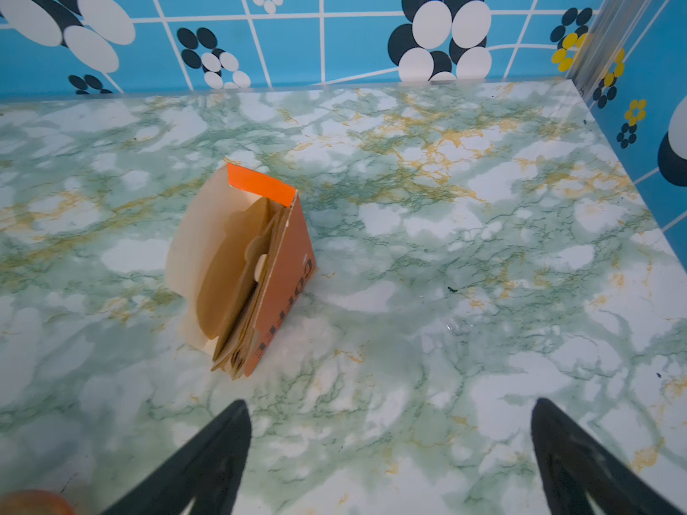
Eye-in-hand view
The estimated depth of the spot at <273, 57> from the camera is 17.2 in.
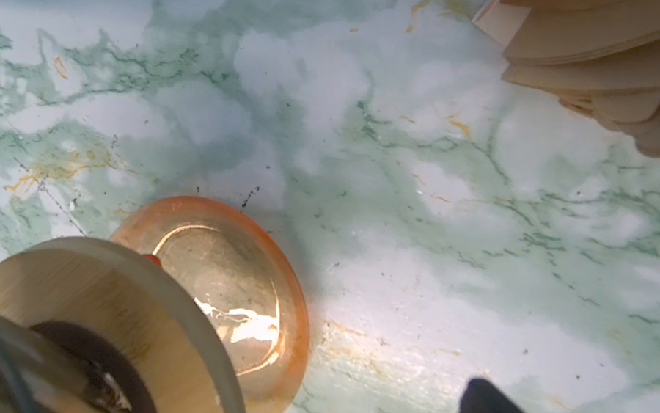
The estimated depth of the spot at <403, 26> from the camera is 7.6 in.
